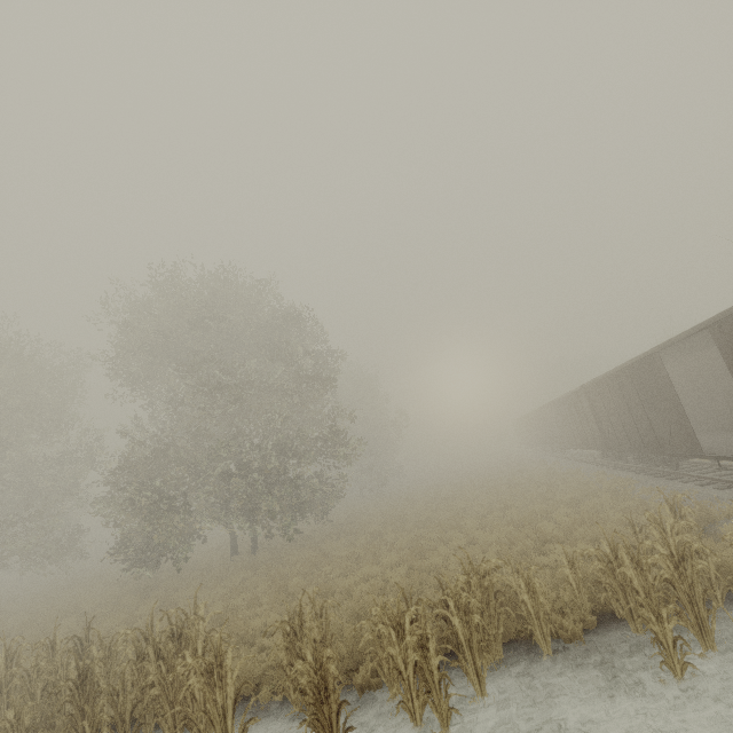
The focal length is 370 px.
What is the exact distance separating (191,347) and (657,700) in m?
20.8

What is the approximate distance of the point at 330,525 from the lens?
2511 cm

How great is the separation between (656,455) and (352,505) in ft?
90.2

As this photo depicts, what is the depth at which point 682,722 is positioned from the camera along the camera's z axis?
188 inches

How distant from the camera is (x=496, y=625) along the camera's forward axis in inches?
270

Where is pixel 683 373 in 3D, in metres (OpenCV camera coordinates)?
(14.53, 0.34, 16.81)

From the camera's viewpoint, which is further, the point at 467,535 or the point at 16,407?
the point at 16,407

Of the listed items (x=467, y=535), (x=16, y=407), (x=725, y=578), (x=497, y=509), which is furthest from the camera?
(x=16, y=407)

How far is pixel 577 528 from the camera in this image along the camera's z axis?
11.3 meters

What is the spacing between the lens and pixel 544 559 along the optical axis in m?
10.0

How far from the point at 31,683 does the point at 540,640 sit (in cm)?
1056

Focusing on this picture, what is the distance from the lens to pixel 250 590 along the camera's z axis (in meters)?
14.0

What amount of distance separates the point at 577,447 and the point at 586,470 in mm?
1736

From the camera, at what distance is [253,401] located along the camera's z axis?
1955 centimetres

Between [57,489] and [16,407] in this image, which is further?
[57,489]

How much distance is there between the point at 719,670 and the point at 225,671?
310 inches

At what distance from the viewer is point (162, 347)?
19.7m

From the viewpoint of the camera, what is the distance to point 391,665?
21.1ft

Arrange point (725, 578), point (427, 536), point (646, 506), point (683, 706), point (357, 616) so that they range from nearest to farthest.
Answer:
1. point (683, 706)
2. point (725, 578)
3. point (357, 616)
4. point (646, 506)
5. point (427, 536)

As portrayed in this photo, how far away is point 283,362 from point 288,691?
15.8m

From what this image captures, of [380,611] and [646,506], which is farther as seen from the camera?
[646,506]
